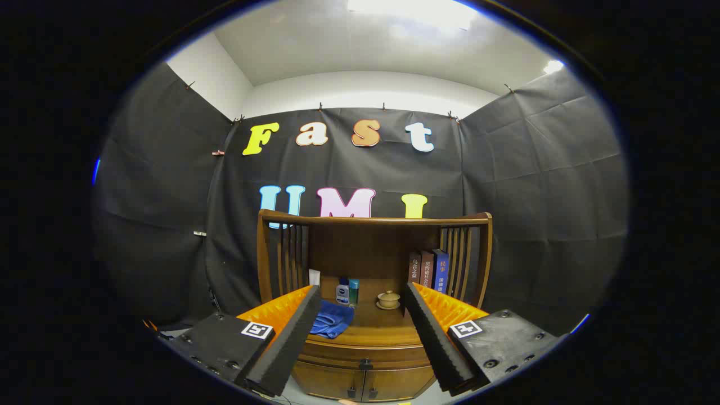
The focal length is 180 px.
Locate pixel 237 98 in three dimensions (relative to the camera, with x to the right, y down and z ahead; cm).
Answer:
(-135.5, -136.1, 122.1)

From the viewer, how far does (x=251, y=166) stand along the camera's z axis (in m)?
1.110

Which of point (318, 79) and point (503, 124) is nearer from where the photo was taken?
point (503, 124)

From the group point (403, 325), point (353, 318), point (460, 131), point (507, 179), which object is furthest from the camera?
point (460, 131)

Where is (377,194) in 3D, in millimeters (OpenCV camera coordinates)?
(79, -108, 1090)

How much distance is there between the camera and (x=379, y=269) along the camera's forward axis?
2.288 ft

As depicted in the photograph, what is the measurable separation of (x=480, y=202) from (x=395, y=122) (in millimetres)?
892

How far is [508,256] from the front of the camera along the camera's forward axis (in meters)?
0.721

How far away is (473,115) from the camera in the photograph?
1090mm

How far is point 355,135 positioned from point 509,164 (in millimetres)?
1039

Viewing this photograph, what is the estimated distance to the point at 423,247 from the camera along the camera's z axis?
2.289 ft

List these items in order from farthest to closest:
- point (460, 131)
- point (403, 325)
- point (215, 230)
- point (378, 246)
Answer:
point (460, 131) > point (215, 230) > point (378, 246) > point (403, 325)

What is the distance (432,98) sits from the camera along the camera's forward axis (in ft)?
4.404

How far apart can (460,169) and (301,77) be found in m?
1.990

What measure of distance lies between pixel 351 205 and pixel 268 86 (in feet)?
6.417

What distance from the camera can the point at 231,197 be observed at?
41.41 inches

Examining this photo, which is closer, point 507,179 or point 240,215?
point 507,179

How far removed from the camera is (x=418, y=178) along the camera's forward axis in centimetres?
111.4

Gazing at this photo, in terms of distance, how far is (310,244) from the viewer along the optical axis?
28.88 inches

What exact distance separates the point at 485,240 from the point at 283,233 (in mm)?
539

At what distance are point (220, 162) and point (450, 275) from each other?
1657mm

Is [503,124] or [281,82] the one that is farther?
[281,82]

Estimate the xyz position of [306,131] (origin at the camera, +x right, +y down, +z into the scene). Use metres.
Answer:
(-0.429, -0.663, 1.201)
